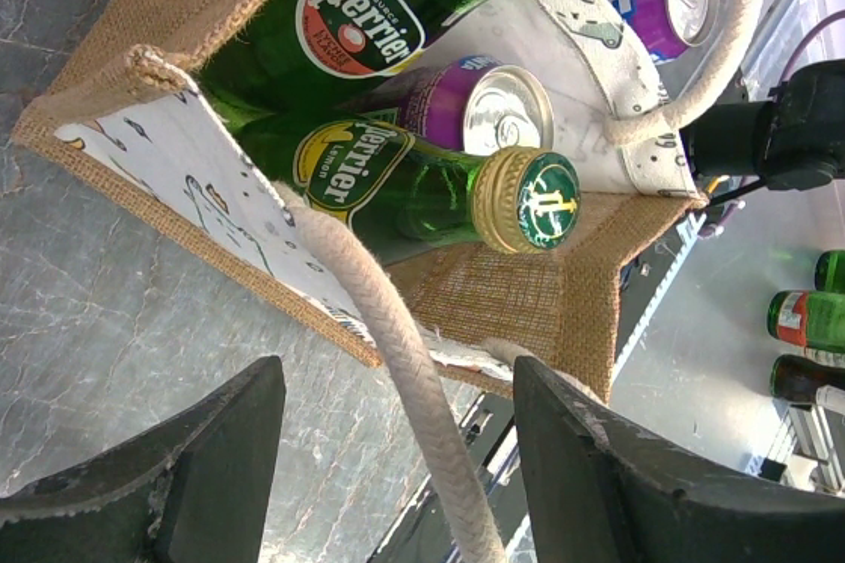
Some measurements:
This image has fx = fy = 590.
1. With respect to the gripper, is the purple beverage can at (x=480, y=104) located on the left or on the right?
[A] right
[B] left
A
2. Check: the canvas bag at (x=548, y=298) lies to the left of the end effector?
[A] No
[B] Yes
A
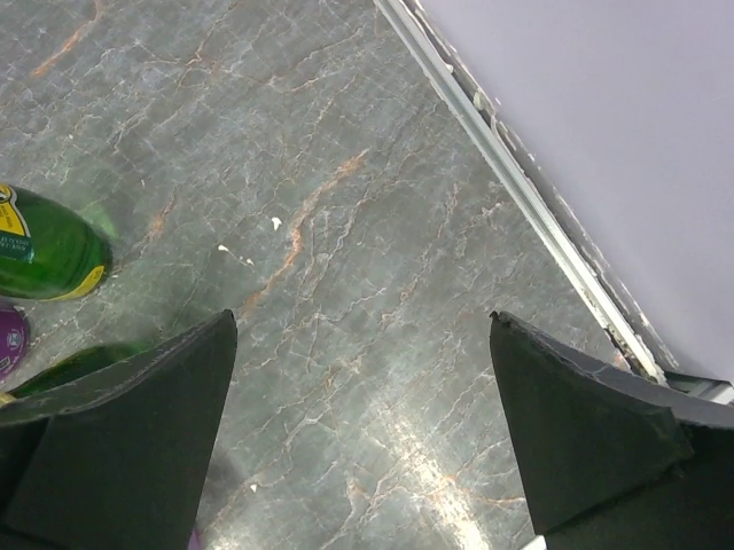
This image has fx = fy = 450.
3. With respect to the gripper, is the purple can at (x=14, y=327) located on the left or on the right?
[A] left
[B] right
A
4. Check: the green bottle at (x=54, y=258) lies to the left of the end effector?
[A] Yes
[B] No
A
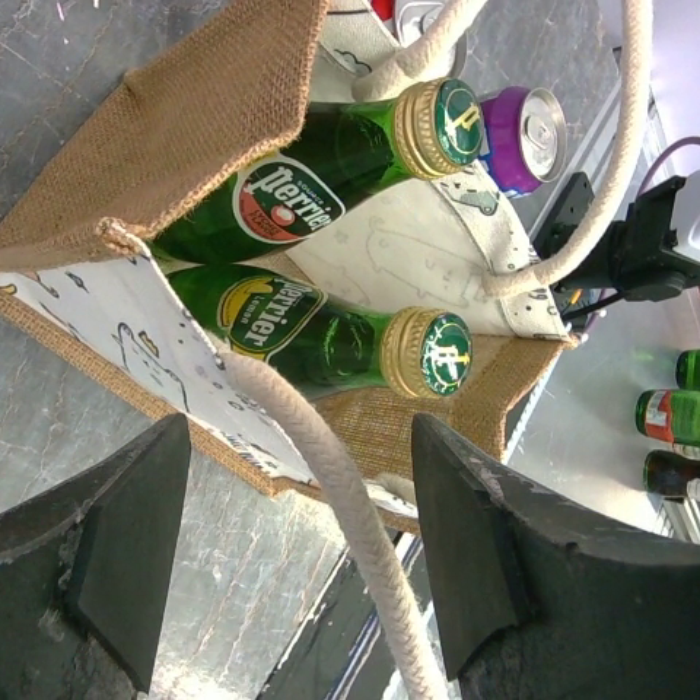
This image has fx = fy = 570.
5. With respect to the gripper, is the purple can at (x=522, y=153) located on the left or on the right?
[A] left
[B] right
B
6. Check: the canvas bag at (x=120, y=159) lies to the left of the end effector?
[A] No
[B] Yes
B
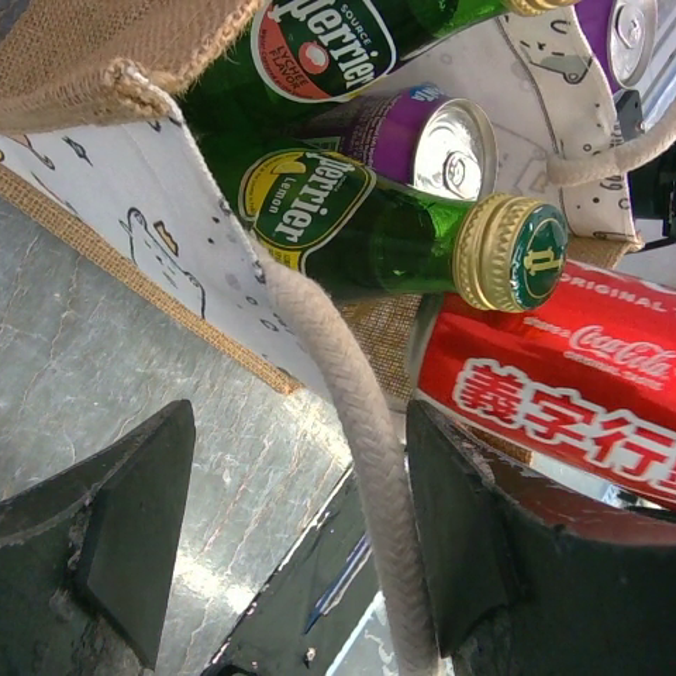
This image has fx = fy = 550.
7. With respect to the gripper, is the purple beverage can at (x=424, y=140) located on the left or on the right?
[A] right
[B] left
A
8. Check: the red Coca-Cola can at (x=617, y=380) lies to the left of the end effector?
[A] No
[B] Yes
A
